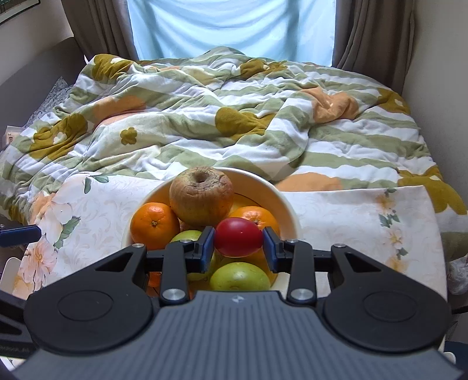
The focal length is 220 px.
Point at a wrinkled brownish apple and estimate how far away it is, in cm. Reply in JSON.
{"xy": [202, 191], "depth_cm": 21.2}
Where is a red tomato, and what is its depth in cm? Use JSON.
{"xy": [237, 236], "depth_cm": 12.7}
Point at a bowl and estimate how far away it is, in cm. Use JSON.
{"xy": [249, 185], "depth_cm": 26.4}
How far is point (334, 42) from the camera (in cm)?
97.3
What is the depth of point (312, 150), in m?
0.597
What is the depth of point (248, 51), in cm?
118.6
